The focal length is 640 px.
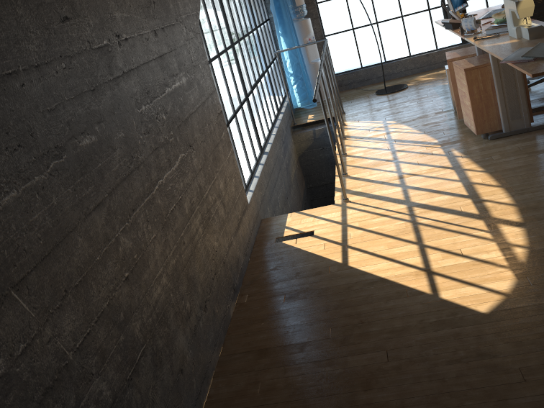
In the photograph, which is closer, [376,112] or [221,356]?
[221,356]

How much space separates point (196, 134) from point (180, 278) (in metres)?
0.93

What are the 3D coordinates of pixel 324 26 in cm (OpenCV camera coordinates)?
(194, -646, 2279)

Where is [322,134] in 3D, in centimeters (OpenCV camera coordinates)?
(55, -76, 693)

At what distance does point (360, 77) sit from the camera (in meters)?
8.07

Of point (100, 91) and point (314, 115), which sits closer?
point (100, 91)

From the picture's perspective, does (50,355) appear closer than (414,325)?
Yes

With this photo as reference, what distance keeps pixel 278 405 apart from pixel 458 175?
7.74ft

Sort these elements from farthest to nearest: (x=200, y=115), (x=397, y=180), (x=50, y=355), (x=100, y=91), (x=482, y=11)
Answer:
(x=482, y=11) > (x=397, y=180) > (x=200, y=115) > (x=100, y=91) > (x=50, y=355)

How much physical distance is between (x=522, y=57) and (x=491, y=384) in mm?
2032

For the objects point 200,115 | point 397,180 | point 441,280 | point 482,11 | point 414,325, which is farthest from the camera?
point 482,11

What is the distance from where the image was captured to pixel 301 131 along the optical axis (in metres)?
6.99

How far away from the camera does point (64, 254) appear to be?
176 cm

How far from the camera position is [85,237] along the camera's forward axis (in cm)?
190

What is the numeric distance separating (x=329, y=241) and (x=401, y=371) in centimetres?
138

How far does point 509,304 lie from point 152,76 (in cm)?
181

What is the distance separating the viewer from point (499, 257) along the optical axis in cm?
312

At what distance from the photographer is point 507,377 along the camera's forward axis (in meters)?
2.32

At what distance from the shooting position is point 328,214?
4225 millimetres

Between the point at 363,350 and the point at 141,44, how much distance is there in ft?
5.25

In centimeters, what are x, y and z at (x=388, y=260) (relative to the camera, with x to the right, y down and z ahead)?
(61, 29, 339)

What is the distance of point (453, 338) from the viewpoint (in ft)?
8.58

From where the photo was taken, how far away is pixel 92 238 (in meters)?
1.94
